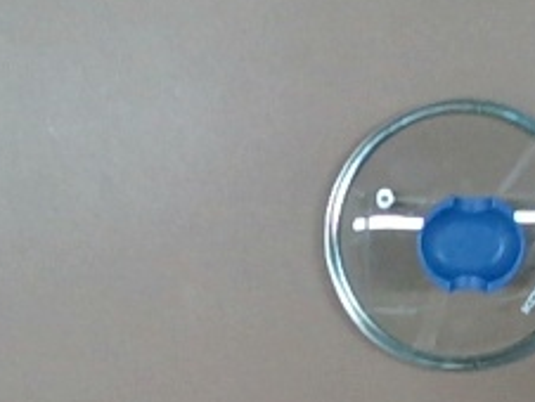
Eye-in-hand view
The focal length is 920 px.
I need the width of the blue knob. 6.0cm
